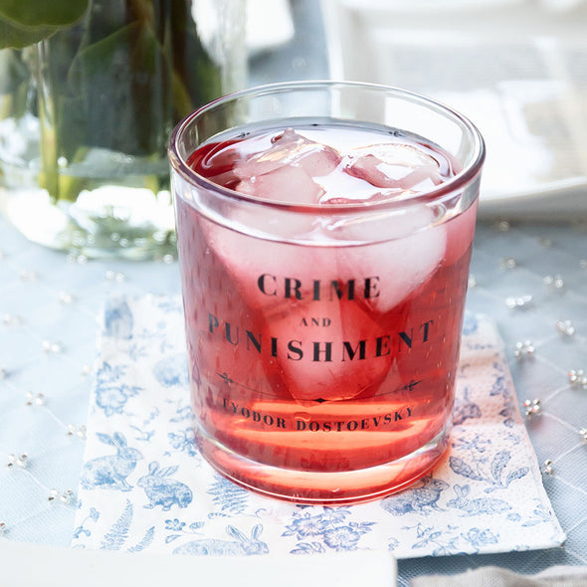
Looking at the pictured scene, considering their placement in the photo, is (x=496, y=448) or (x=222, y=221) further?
(x=496, y=448)

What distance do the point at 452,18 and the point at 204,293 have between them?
48 centimetres

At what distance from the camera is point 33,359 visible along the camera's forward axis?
0.53 m

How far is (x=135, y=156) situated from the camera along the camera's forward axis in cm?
54

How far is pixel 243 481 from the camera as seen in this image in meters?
0.44

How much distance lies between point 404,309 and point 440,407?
59 mm

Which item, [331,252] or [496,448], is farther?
[496,448]

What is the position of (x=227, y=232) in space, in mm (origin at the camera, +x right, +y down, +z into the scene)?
(-24, -22, 388)

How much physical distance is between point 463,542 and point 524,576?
2.2 inches

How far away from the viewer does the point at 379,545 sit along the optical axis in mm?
408

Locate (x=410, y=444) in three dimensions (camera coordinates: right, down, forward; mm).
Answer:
(46, 60, 429)

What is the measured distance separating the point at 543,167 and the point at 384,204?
32cm

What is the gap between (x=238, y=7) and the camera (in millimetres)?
584

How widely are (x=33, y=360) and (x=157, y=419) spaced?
0.08m

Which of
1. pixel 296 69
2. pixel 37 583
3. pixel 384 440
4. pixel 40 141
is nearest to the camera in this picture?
pixel 37 583

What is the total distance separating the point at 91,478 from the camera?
0.44 metres

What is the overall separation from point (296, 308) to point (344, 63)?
14.9 inches

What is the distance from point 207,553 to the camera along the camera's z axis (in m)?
0.40

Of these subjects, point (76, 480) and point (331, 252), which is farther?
point (76, 480)

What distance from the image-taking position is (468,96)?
74 centimetres

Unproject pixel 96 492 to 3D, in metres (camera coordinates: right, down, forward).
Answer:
(-0.08, 0.08, 0.43)

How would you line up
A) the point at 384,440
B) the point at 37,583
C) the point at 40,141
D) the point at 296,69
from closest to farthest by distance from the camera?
the point at 37,583 < the point at 384,440 < the point at 40,141 < the point at 296,69

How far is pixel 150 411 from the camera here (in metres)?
0.49
